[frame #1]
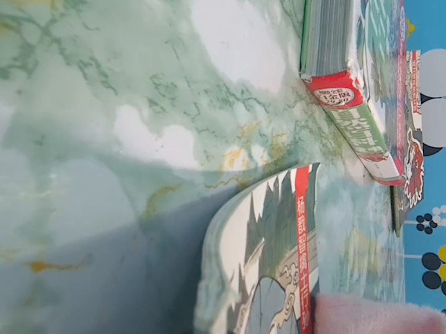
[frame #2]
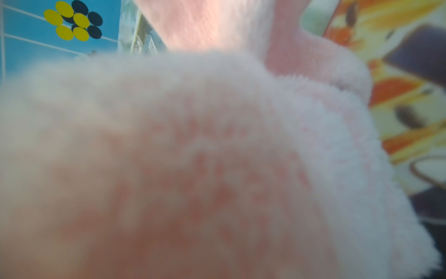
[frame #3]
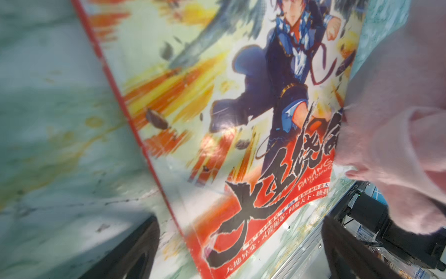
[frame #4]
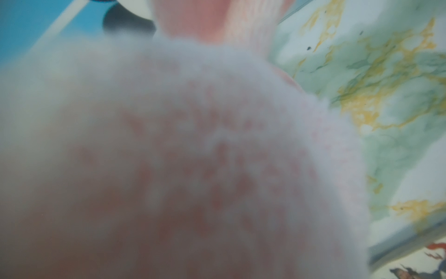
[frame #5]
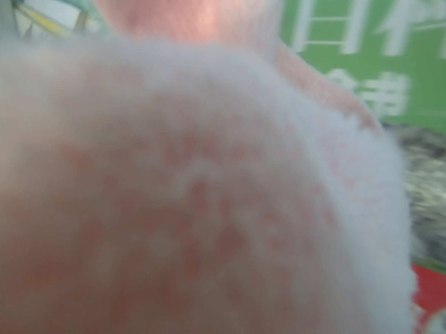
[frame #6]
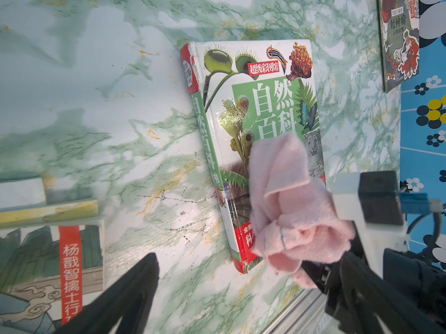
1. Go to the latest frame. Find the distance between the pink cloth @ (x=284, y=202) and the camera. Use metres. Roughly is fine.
0.18
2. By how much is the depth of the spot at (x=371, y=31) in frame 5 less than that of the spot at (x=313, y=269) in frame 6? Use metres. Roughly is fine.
0.12
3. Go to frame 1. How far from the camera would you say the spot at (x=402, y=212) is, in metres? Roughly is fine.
0.57
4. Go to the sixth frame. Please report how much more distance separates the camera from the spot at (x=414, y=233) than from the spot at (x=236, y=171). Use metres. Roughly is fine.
0.36
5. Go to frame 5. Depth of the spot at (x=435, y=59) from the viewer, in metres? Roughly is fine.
0.09
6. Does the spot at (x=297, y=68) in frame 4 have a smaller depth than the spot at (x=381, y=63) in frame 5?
Nope
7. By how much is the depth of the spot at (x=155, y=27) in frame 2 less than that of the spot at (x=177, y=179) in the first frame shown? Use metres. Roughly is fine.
0.06
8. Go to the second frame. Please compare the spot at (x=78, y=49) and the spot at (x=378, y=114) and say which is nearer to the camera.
spot at (x=378, y=114)
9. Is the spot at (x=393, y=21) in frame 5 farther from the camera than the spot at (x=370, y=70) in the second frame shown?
Yep
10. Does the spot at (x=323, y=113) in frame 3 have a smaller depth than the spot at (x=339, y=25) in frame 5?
Nope
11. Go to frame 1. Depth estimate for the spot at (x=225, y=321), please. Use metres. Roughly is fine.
0.08
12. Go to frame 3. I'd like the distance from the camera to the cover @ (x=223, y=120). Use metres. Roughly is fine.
0.08
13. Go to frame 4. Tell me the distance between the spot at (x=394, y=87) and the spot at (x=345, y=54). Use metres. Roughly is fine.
0.04
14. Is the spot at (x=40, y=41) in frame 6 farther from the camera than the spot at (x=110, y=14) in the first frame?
Yep
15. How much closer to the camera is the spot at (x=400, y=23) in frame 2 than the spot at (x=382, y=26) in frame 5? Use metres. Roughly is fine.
0.03
